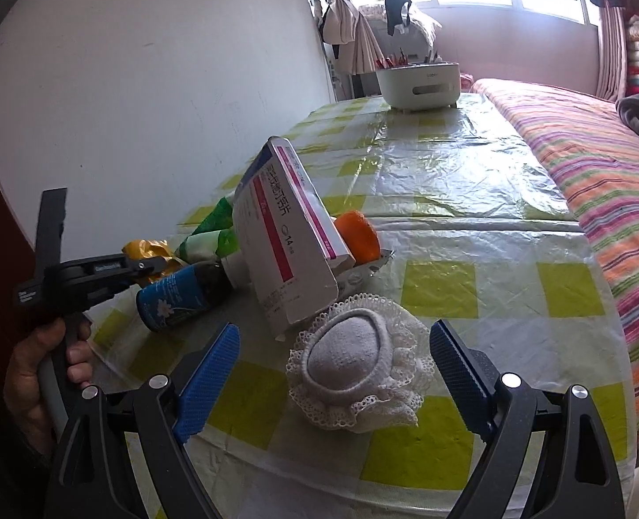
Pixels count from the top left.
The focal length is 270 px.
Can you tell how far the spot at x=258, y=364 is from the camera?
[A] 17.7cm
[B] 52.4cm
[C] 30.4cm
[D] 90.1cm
A
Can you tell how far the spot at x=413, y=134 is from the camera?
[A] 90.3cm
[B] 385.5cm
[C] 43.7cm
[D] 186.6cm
C
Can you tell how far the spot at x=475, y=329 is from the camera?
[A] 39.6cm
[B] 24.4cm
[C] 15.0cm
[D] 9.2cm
C
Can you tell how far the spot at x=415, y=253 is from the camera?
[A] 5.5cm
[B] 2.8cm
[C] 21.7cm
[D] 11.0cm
C
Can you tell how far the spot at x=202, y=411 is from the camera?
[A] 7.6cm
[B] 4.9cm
A
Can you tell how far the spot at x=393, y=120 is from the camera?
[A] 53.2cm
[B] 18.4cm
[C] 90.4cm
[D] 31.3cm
A
